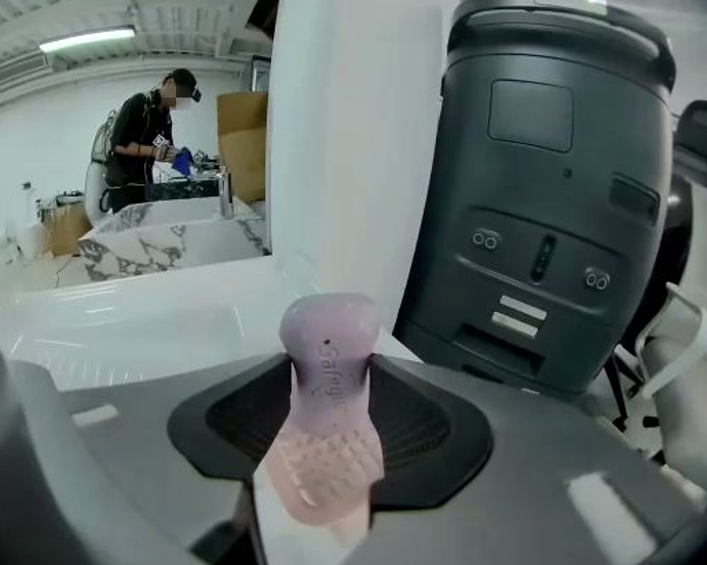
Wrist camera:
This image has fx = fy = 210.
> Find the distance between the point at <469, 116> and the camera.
That's 307 mm.
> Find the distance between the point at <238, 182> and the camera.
That's 1084 mm.
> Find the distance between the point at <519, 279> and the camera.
That's 355 mm.
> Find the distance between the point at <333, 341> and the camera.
That's 99 mm.
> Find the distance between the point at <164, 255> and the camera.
That's 367 mm.
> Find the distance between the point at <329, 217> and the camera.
That's 290 mm.
